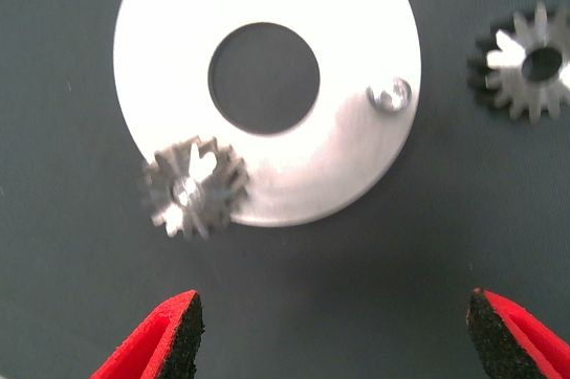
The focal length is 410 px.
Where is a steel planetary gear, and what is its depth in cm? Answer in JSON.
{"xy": [556, 36], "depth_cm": 16.2}
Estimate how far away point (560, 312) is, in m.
0.209
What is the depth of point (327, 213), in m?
0.192
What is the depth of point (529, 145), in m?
0.182
